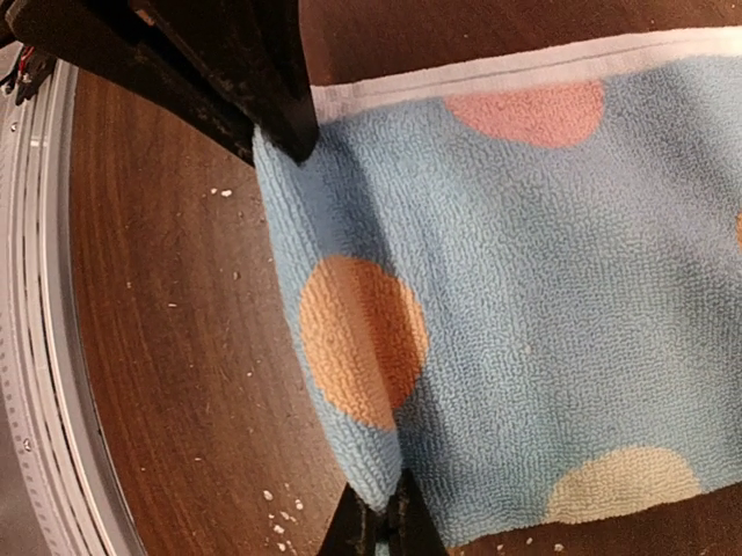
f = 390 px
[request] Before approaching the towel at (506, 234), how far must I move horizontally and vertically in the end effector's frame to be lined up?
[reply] 3.2 cm to the right, 5.7 cm up
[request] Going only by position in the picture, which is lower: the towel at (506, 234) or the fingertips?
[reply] the fingertips
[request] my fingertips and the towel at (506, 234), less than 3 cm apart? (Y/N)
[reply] N
